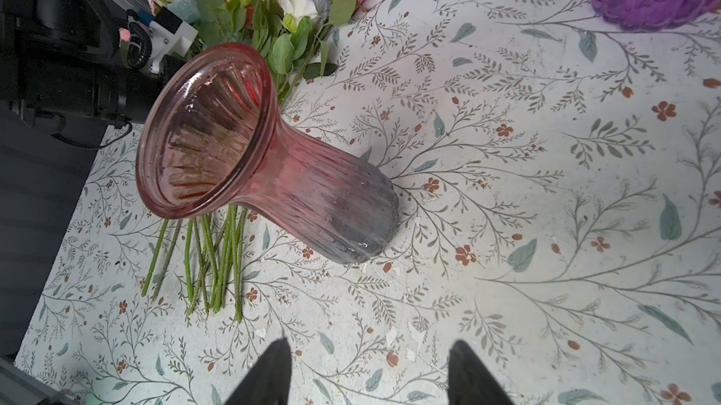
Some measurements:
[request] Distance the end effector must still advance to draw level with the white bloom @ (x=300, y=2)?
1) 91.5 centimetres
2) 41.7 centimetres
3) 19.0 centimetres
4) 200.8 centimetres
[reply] 2
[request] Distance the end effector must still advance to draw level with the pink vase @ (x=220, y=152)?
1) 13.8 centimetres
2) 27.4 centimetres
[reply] 1
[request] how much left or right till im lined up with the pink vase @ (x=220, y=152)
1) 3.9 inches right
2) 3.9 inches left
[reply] 2
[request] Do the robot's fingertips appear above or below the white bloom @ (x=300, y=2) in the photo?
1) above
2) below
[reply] 2
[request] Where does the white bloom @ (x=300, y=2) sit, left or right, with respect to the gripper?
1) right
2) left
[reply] 2
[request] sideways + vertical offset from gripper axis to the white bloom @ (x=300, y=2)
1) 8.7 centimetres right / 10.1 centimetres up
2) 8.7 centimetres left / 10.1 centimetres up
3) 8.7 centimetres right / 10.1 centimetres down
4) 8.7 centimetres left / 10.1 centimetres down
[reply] 2
